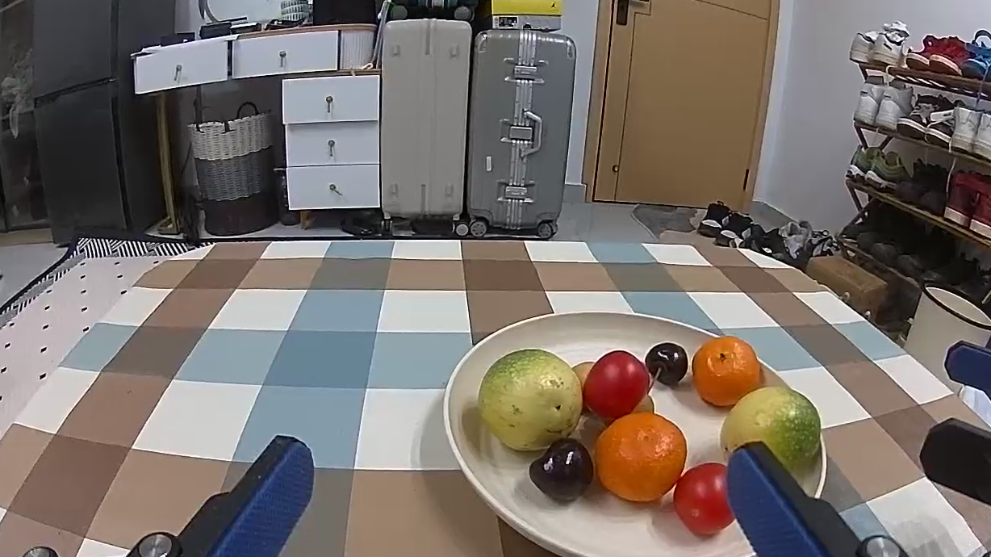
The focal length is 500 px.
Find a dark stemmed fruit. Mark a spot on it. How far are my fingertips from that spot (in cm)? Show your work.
Where the fingertips would meet: pixel (518, 426), depth ≈ 13.1 cm
Dark stemmed fruit: pixel (562, 474), depth ≈ 25.2 cm
Forward = object depth − fingertip depth = 25.2 − 13.1 = 12.1 cm
Right of the fingertips ≈ 2.3 cm
Down from the fingertips ≈ 5.9 cm
Straight-line distance = √(forward² + right² + down²) = √(12.1² + 2.3² + 5.9²) = 13.7 cm
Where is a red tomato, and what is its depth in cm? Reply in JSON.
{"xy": [700, 499], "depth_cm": 23.1}
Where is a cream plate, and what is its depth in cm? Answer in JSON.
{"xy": [606, 532], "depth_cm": 24.3}
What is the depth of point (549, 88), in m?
1.965
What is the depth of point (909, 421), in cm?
33.4
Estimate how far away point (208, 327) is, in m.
0.390
